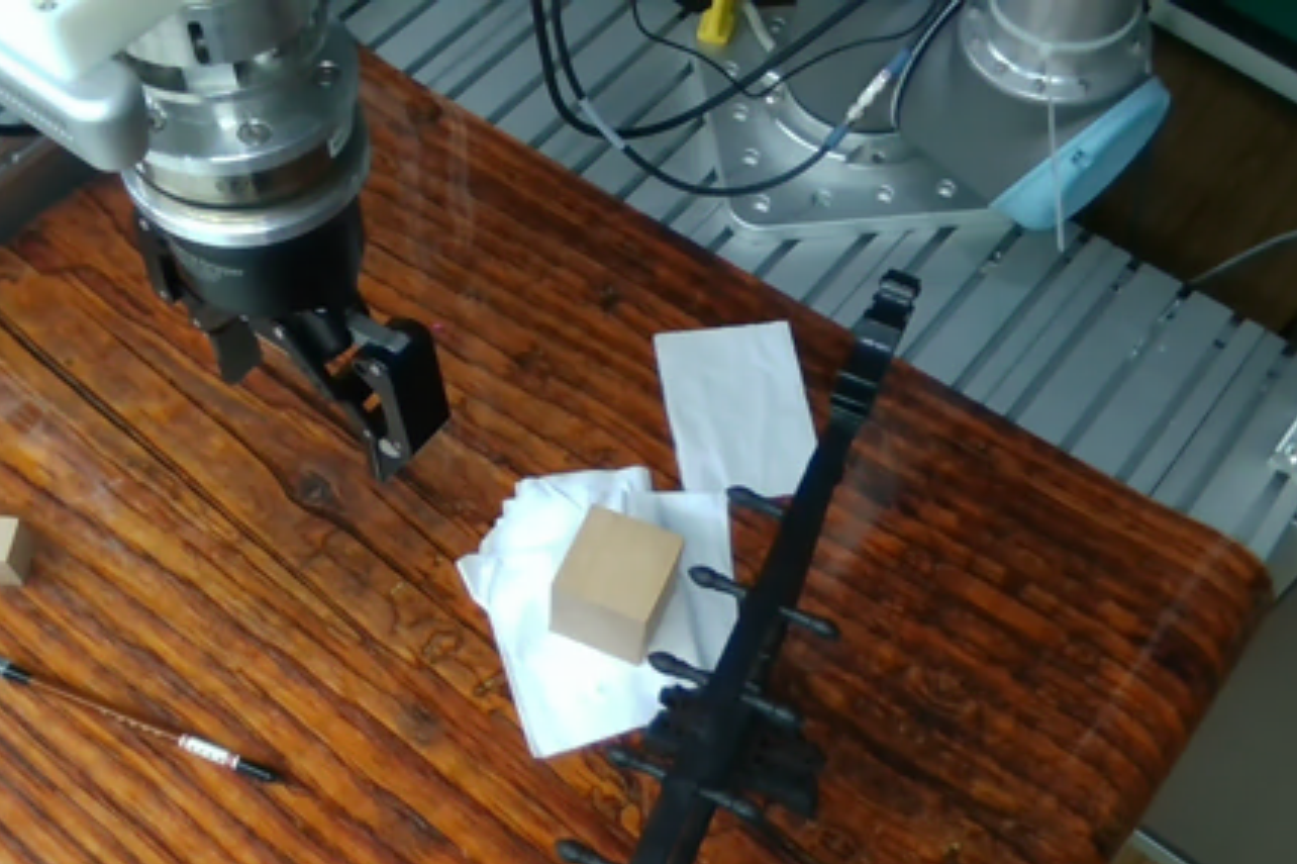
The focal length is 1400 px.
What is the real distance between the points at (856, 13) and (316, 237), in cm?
54.0
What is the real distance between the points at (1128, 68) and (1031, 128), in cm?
6.2
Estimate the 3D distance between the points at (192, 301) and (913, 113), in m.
0.521
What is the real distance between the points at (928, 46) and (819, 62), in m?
0.090
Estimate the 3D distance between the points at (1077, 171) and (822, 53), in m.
0.201
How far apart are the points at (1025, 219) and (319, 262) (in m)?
0.548
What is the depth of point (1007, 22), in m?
0.809
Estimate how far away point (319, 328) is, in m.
0.551
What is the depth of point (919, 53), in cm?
89.7
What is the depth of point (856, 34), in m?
0.922
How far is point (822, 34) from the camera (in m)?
0.942
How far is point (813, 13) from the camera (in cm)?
93.8
